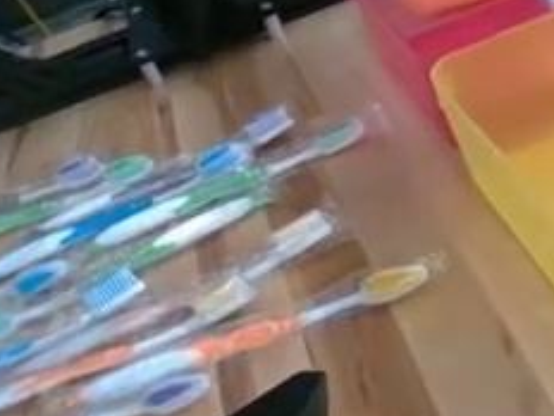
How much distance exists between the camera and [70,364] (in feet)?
1.341

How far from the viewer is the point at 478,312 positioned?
33.7 cm

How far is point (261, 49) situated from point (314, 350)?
0.352 m

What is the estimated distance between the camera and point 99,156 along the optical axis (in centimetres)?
59.2

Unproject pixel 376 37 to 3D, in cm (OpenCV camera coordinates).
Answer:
(6.9, -11.6, 53.2)

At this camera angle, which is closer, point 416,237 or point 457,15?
point 416,237

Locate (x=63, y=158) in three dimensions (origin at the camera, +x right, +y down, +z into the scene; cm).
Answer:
(-15.1, -3.4, 60.9)

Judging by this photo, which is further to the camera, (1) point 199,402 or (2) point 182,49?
(2) point 182,49

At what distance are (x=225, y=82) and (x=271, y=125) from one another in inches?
4.12

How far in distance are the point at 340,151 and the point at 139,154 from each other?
0.157 meters

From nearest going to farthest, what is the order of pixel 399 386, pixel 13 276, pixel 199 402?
1. pixel 399 386
2. pixel 199 402
3. pixel 13 276

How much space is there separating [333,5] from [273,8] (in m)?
0.051

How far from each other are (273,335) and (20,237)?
9.02 inches

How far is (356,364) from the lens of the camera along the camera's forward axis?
34.1 centimetres

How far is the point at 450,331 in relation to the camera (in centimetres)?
33.5

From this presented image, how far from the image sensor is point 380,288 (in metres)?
0.359

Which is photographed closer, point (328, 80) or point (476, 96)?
point (476, 96)

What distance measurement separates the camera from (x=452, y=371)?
0.318 metres

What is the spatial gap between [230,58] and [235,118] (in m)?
0.105

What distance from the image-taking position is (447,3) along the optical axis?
22.75 inches

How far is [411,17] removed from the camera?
0.580 metres

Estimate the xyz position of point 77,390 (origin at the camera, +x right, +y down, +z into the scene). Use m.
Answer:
(-0.093, 0.088, 0.391)

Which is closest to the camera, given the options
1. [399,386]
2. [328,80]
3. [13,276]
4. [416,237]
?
[399,386]
